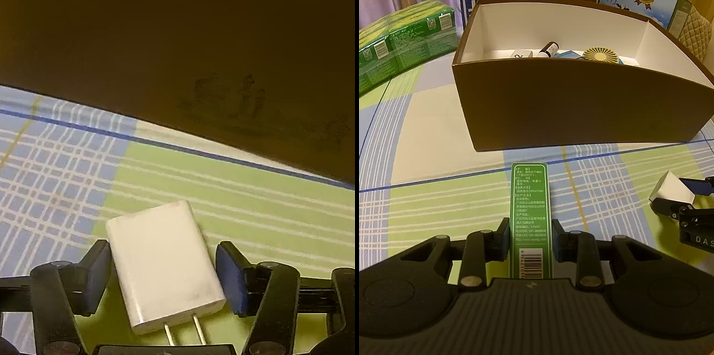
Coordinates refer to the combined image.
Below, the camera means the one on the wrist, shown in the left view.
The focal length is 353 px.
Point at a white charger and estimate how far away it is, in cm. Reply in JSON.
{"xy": [165, 263], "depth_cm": 12.9}
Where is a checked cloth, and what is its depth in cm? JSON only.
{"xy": [212, 178], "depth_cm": 20.0}
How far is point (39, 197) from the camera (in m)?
0.19
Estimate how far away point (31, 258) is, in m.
0.17
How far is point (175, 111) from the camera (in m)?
0.20
